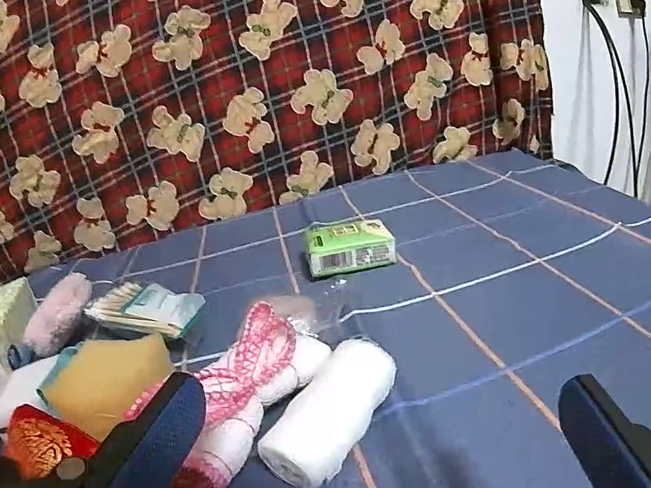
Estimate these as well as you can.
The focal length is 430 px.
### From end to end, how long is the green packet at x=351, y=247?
0.070 meters.

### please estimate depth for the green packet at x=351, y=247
It's about 0.334 meters away.

